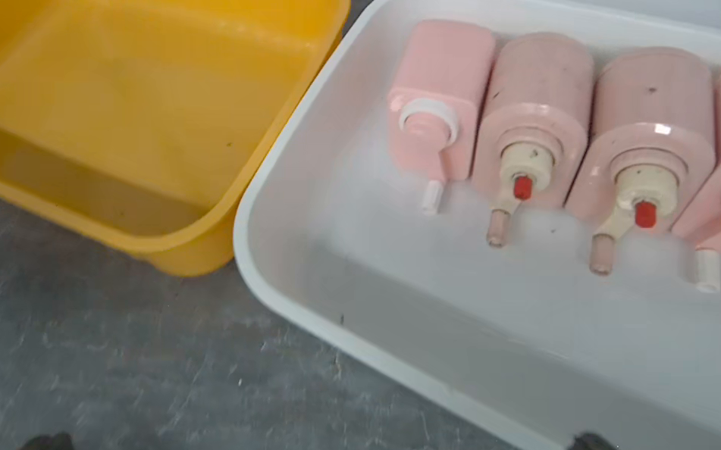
[request] Work out how far the white box seen at 264,236 is from the camera's viewpoint. A rough figure will do. Use a full sentence.
[reply] The white box seen at 264,236 is at a depth of 0.29 m.
[request] From the camera's viewpoint, is the surface at 161,398 closer in than the surface at 91,195?
[reply] Yes.
[request] The surface at 61,53 is how far from the camera? A rough figure will do. Use a full sentence.
[reply] As far as I can tell, the surface at 61,53 is 0.45 m from the camera.
